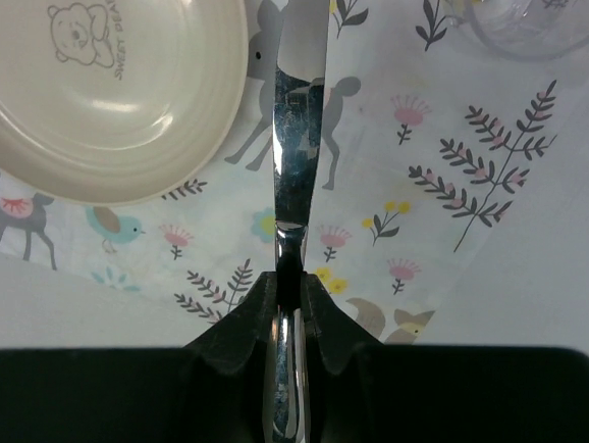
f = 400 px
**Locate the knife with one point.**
(301, 135)

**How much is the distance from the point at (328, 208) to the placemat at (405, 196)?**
5.1 cm

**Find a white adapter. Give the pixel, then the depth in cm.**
White adapter not visible

